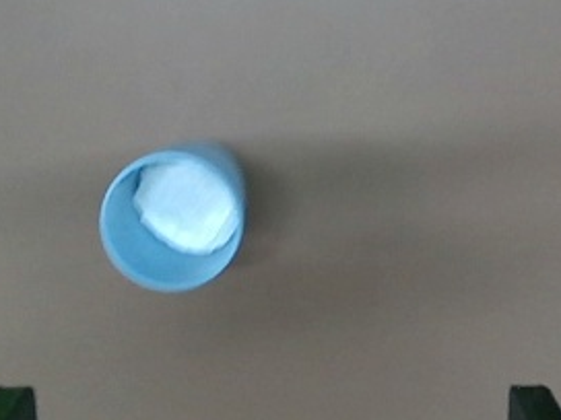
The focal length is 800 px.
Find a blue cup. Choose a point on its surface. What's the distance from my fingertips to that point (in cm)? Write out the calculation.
Where the fingertips would meet: pixel (275, 403), depth ≈ 16.4 cm
Blue cup: pixel (176, 206), depth ≈ 50.2 cm
Forward = object depth - fingertip depth = 50.2 - 16.4 = 33.8 cm
Right of the fingertips ≈ -8.4 cm
Down from the fingertips ≈ 0.4 cm
Straight-line distance = sqrt(forward^2 + right^2 + down^2) = sqrt(33.8^2 + (-8.4)^2 + 0.4^2) = 34.8 cm
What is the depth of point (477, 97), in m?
0.542
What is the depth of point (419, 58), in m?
0.538
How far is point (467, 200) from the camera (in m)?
0.552
